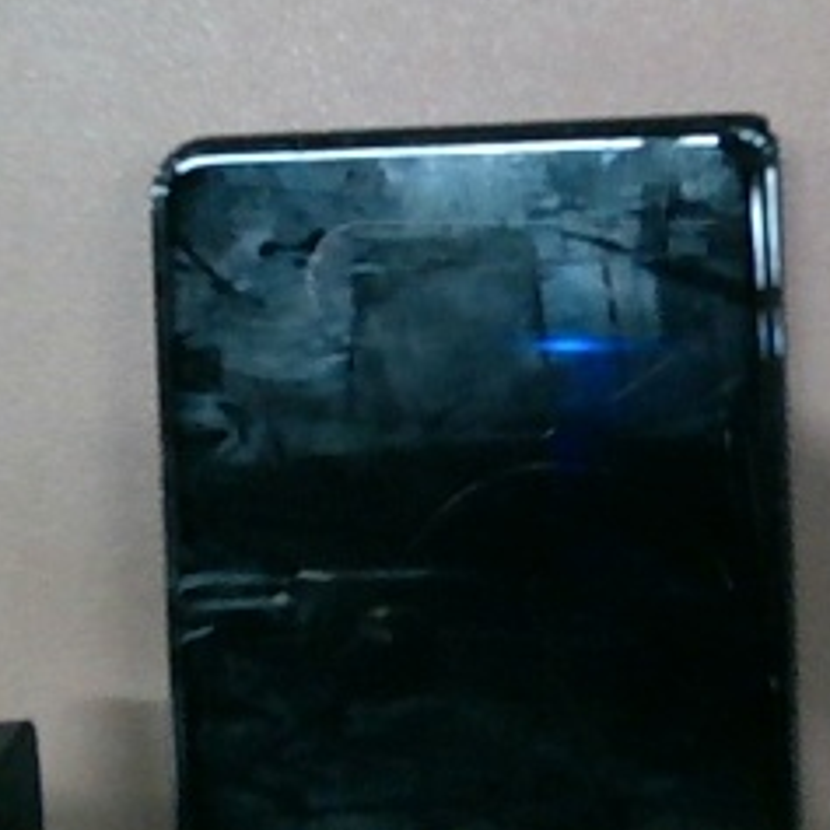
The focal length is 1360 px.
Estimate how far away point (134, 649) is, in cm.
16.8
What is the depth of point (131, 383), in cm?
16.7
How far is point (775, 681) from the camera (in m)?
0.14
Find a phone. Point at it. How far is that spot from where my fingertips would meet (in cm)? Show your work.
Where the fingertips would meet: at (452, 765), depth ≈ 16.4 cm
Phone: at (474, 450), depth ≈ 14.4 cm
Ahead = object depth − fingertip depth = 14.4 − 16.4 = -2.0 cm
Right of the fingertips ≈ 0.4 cm
Down from the fingertips ≈ -4.1 cm
Total distance = √(ahead² + right² + down²) = √((-2.0)² + 0.4² + (-4.1)²) = 4.6 cm
